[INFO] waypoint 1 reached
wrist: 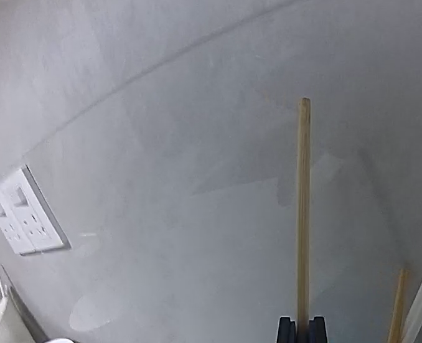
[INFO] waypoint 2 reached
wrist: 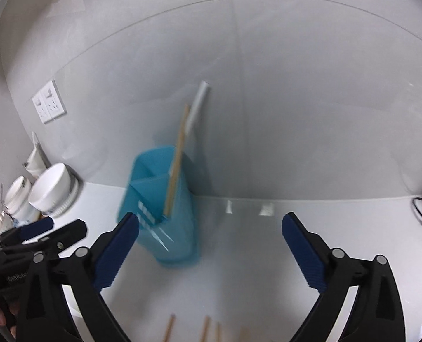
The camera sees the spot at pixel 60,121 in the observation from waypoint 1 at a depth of 27 centimeters.
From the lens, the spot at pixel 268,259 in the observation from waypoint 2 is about 25 centimeters away.
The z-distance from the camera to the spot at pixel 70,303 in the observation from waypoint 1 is 44 centimeters.
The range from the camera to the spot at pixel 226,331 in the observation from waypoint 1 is 28 centimeters.
